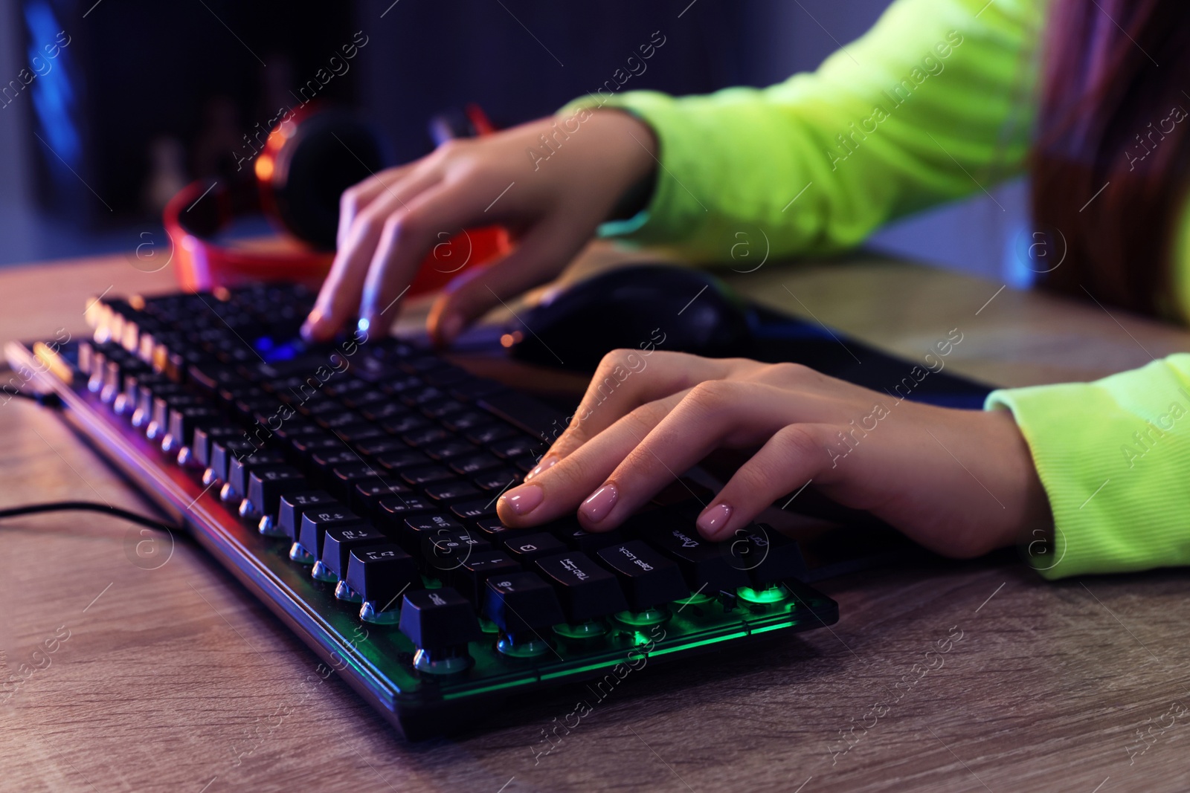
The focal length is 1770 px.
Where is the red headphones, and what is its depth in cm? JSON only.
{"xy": [303, 208], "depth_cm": 102.7}
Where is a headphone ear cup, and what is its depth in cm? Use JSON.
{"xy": [321, 172], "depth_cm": 103.0}
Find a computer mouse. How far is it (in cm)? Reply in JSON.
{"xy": [634, 319], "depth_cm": 82.4}
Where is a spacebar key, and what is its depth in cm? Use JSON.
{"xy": [526, 412], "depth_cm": 71.6}
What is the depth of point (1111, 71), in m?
0.92
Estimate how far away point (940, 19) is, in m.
1.08
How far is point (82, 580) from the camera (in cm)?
64.9
